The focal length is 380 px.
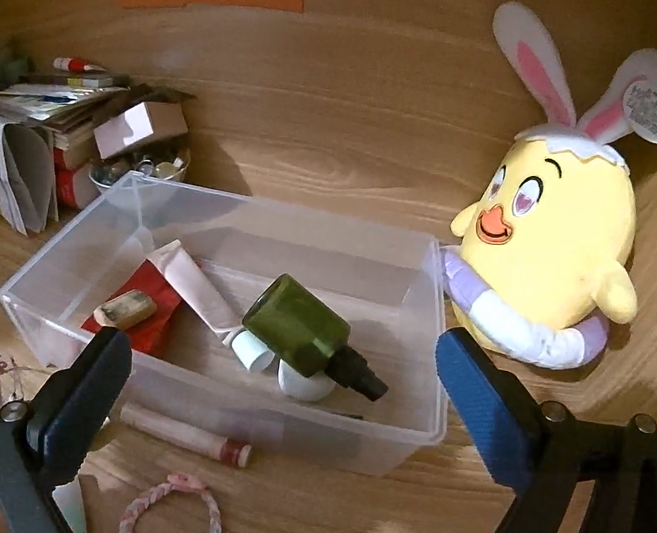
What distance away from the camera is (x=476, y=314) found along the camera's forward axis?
229 millimetres

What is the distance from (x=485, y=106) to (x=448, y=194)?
0.317 feet

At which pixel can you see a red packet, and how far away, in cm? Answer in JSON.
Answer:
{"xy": [163, 315], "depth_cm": 24.7}

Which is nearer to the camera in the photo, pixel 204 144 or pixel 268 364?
pixel 268 364

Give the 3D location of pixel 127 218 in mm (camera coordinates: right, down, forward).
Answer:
(-171, -39, 289)

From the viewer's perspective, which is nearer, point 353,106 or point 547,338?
point 547,338

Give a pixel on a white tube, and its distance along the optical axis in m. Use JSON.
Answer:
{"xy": [197, 287], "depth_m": 0.276}

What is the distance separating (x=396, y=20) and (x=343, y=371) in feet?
0.915

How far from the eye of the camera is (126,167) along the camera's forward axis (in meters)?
0.317

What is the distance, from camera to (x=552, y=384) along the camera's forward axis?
272 mm

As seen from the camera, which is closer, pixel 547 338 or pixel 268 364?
pixel 547 338

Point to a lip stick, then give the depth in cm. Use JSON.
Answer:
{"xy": [191, 437], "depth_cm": 19.6}

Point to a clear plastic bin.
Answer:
(435,360)

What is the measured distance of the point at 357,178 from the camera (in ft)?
1.218

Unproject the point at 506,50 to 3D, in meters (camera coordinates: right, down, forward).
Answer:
(0.156, -0.174, 0.252)

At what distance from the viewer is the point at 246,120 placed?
0.355 metres

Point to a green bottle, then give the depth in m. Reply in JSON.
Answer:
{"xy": [301, 330], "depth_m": 0.210}

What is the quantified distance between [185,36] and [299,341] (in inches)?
12.35

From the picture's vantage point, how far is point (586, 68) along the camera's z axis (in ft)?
0.807

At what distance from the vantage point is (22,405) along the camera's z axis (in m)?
0.060

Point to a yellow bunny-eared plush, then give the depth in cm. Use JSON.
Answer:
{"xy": [551, 239], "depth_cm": 21.1}

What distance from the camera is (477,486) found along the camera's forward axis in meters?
0.205

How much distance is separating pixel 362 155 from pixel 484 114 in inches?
4.96
